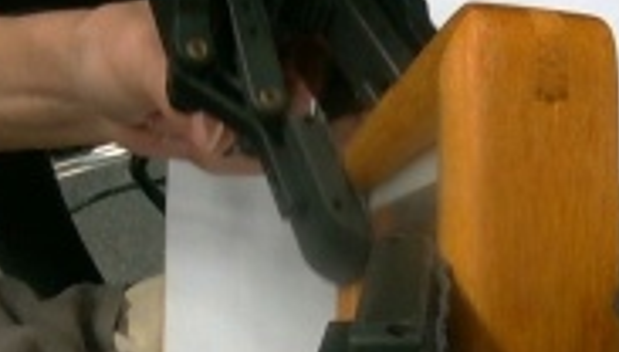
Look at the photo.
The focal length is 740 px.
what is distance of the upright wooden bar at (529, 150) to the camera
9 centimeters.

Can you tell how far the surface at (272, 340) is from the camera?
31 centimeters.

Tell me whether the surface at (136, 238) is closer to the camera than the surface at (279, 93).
No.

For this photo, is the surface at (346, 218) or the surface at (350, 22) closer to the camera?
The surface at (346, 218).

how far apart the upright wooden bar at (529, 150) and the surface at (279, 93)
12 centimeters.

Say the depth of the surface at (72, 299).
44 centimeters.

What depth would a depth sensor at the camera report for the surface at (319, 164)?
18 centimeters.

